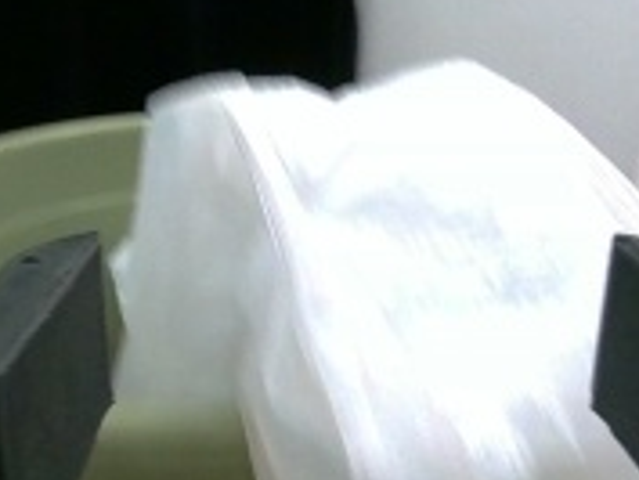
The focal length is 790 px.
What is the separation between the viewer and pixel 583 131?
6.038 feet

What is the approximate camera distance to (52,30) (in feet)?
4.73

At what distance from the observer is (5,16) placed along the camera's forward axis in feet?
4.44

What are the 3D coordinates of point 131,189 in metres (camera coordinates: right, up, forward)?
(-0.075, 0.020, 0.309)

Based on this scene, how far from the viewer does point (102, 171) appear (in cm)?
30.3

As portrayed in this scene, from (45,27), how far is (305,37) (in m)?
0.51

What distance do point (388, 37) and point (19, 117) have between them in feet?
3.18

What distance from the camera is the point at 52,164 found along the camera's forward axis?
0.29 metres

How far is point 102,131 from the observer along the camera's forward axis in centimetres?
29.8

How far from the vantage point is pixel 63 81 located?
4.896ft

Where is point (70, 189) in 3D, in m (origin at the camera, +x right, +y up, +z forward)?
(-0.096, 0.019, 0.296)

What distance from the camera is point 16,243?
280 mm

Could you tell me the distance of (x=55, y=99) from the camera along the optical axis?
58.77 inches

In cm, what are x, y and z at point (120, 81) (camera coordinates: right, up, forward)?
(-41.1, 32.8, 160.1)
